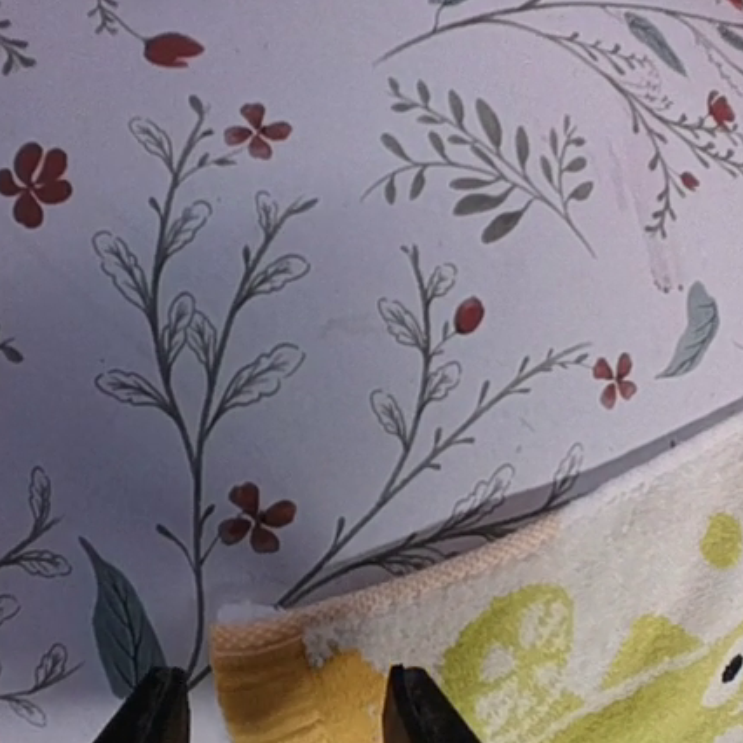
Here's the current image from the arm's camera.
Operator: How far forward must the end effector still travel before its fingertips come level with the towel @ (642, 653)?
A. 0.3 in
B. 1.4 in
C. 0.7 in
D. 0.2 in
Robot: C. 0.7 in
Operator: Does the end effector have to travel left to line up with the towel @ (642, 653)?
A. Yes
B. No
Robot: B. No
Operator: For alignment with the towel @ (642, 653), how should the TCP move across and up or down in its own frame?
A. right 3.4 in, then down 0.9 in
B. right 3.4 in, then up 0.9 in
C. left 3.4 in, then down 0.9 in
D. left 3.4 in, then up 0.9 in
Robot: A. right 3.4 in, then down 0.9 in
